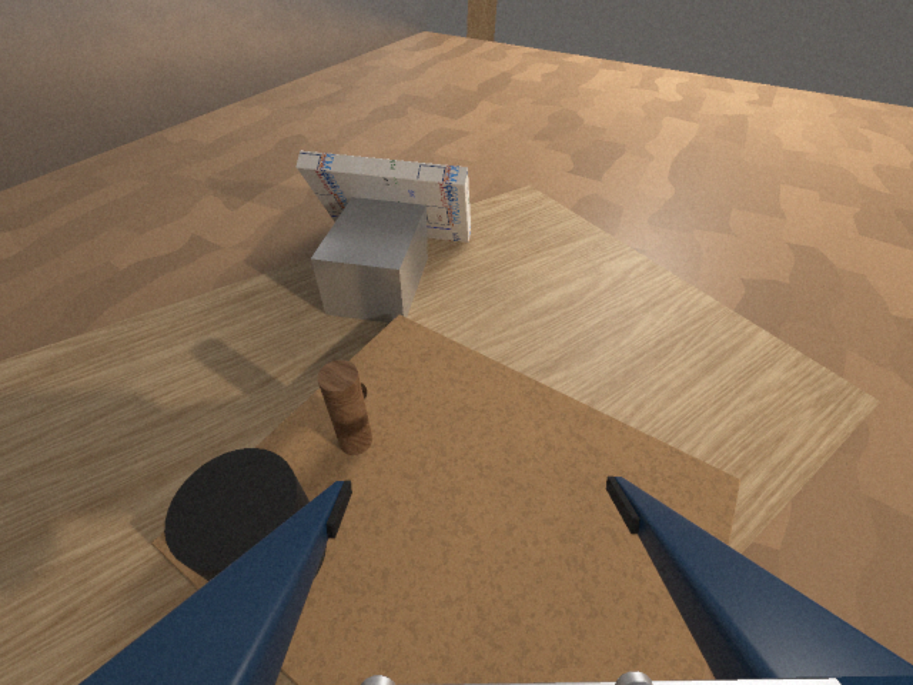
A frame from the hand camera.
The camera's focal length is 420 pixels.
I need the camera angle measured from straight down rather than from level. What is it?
Roughly 43 degrees.
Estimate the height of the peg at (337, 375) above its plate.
Roughly 0.053 meters.
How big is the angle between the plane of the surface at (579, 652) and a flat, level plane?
Roughly 0 degrees.
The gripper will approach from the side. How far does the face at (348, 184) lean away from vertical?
Roughly 31 degrees.
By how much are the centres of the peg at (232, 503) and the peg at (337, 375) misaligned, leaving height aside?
Roughly 0.059 meters.
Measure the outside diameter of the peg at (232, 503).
Roughly 0.041 meters.
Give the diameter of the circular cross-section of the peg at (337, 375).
Roughly 0.017 meters.
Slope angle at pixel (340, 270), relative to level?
Roughly 89 degrees.
